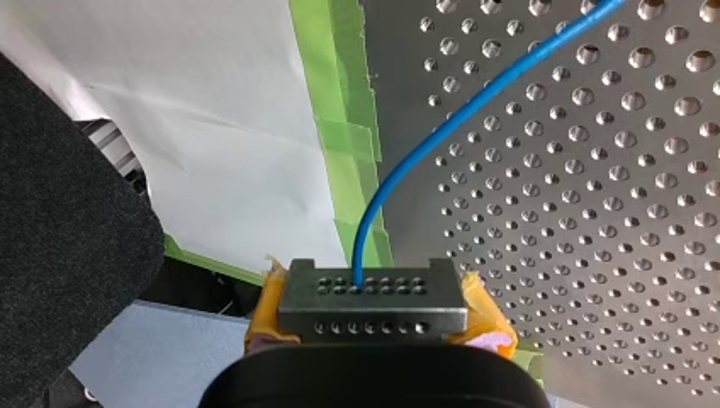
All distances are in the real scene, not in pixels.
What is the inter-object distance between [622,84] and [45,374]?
1.798 ft

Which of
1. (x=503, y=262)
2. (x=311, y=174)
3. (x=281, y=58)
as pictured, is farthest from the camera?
(x=311, y=174)

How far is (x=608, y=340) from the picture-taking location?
33.5 cm

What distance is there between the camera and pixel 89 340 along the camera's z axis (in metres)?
0.527

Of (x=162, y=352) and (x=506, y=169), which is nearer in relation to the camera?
(x=506, y=169)

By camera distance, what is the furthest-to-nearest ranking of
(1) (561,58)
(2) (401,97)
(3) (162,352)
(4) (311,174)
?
(3) (162,352), (4) (311,174), (2) (401,97), (1) (561,58)

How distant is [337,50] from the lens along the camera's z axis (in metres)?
0.270

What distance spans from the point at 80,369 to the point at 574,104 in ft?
2.444

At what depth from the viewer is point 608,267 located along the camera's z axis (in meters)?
0.290

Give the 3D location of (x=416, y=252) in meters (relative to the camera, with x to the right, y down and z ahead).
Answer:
(0.039, 0.024, 0.364)

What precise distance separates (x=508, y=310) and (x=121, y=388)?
57.9 cm

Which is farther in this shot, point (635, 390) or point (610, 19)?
point (635, 390)

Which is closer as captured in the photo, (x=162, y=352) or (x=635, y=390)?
(x=635, y=390)

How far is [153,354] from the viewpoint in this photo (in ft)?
2.006

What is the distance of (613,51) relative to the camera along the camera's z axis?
0.677ft

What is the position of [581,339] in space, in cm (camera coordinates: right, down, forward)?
(14.8, 8.1, 34.7)

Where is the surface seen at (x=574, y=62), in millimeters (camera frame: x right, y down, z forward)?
(90, -66, 217)

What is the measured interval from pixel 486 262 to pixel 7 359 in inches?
17.17

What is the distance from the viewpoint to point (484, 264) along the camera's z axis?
0.337 m

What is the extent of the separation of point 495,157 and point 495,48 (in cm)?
6.2

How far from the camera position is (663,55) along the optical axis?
198 mm

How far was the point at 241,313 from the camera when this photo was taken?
1.049 metres

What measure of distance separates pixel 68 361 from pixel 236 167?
290 millimetres
